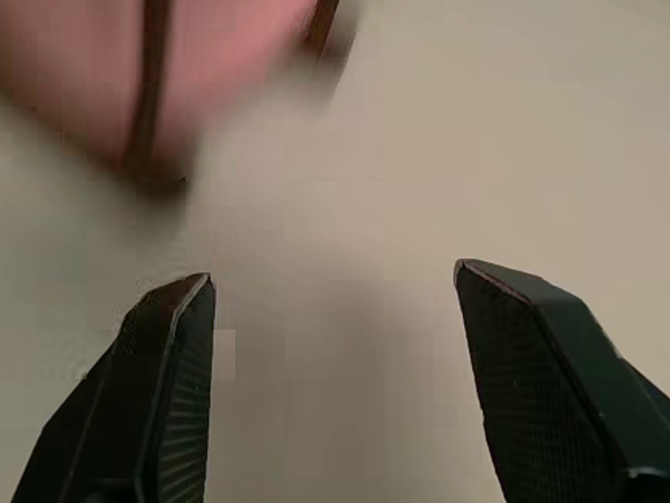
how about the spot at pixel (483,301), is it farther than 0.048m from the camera Yes
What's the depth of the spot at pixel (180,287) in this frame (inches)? ~3.3in
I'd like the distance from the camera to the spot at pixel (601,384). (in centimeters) ~6.6cm
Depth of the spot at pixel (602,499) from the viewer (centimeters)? ~6.1cm
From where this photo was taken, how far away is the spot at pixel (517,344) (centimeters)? ~7.9cm
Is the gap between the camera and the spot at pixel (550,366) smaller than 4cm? No
